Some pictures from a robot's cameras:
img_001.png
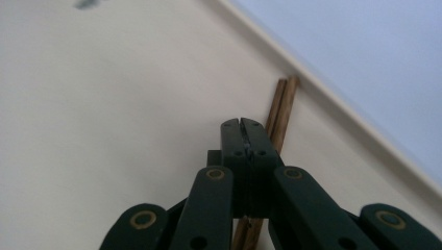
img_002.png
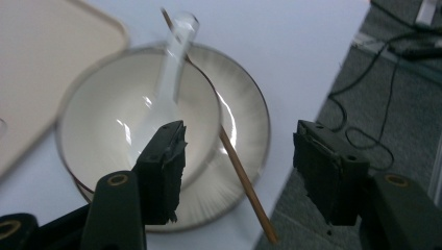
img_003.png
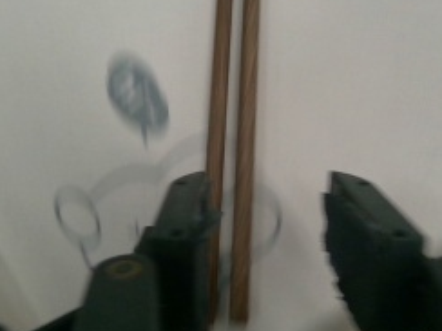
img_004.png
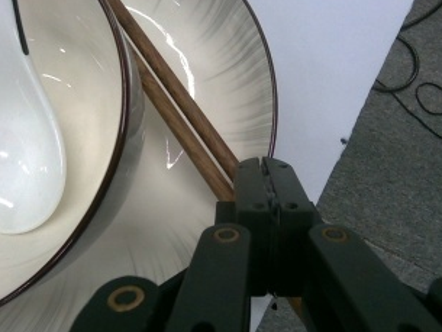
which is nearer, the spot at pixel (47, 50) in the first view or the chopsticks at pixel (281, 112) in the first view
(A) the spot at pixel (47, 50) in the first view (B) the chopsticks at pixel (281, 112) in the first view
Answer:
(B)
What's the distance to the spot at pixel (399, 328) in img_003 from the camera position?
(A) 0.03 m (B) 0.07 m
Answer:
(B)
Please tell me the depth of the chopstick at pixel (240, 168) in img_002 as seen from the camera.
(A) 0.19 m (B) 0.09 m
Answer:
(A)
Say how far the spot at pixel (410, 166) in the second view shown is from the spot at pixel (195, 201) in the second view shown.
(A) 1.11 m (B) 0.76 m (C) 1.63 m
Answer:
(A)
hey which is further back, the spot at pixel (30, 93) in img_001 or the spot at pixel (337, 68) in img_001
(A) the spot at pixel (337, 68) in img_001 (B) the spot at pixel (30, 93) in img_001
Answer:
(B)
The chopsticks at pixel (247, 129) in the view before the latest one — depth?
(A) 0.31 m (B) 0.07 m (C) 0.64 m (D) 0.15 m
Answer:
(D)
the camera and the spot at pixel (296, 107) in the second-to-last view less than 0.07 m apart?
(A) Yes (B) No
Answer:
(B)
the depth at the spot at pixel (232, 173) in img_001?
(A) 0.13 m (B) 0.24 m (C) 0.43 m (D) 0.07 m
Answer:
(D)
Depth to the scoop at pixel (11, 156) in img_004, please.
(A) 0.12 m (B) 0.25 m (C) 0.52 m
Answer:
(A)
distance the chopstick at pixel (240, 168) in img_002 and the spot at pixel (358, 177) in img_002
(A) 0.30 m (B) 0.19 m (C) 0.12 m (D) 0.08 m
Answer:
(C)
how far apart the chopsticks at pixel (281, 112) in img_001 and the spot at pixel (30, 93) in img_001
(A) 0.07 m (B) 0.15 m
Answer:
(B)
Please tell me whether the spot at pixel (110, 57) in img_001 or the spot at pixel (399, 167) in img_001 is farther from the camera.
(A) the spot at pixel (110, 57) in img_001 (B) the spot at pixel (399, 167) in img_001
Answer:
(A)
